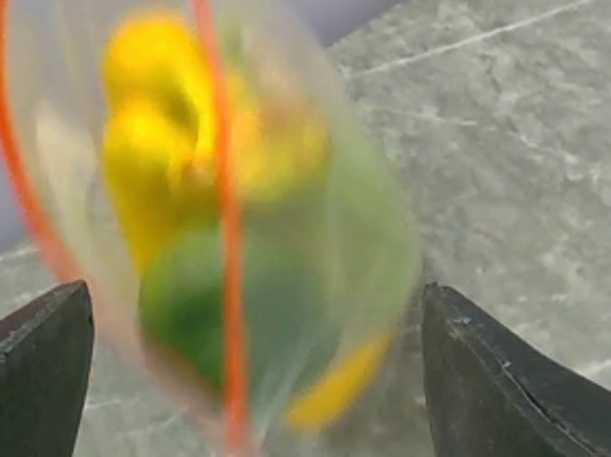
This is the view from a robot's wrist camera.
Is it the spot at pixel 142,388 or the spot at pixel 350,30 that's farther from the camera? spot at pixel 350,30
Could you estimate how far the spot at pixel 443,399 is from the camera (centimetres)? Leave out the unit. 13.3
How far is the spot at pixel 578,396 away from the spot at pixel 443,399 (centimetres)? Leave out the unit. 4.0
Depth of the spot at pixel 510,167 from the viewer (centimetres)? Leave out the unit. 51.5
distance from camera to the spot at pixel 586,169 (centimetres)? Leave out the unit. 49.3
